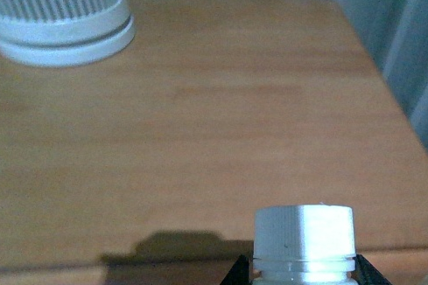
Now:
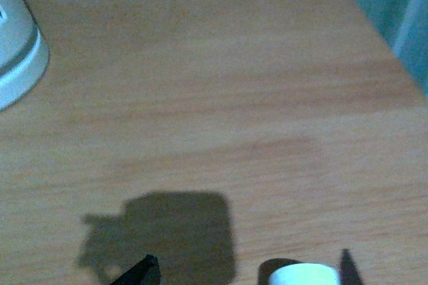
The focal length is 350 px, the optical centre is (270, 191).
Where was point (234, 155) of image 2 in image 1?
[248, 90]
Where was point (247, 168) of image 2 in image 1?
[255, 97]
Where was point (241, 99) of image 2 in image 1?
[255, 63]
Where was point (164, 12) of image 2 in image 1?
[208, 12]
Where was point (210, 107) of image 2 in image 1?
[235, 66]
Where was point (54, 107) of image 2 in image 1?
[139, 57]
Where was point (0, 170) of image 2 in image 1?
[109, 85]
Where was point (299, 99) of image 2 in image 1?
[294, 67]
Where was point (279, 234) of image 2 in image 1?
[270, 128]
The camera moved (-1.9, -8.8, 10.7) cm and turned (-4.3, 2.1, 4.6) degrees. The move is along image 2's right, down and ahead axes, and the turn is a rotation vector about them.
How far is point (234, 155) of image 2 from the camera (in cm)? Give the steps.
In image 1: (248, 90)
Lens distortion: small
Corrected for the turn = (248, 90) rotated by (4.3, -2.1, -4.6) degrees = (225, 63)
Shift in y = 63 - 155 = -92 px
Pixels from centre = 63 - 191 = -128 px
Depth = (focal length * move down - pixels from centre * move ahead) / shift = (350 * (-8.8) - (-128) * 10.7) / (-92) = (-3080 - (-1369.6)) / (-92) = -1710.4 / (-92) = 18.6 cm
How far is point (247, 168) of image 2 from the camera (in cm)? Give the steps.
In image 1: (255, 97)
Lens distortion: small
Corrected for the turn = (255, 97) rotated by (4.3, -2.1, -4.6) degrees = (233, 70)
Shift in y = 70 - 168 = -98 px
Pixels from centre = 70 - 191 = -121 px
Depth = (focal length * move down - pixels from centre * move ahead) / shift = (350 * (-8.8) - (-121) * 10.7) / (-98) = (-3080 - (-1294.7)) / (-98) = -1785.3 / (-98) = 18.2 cm
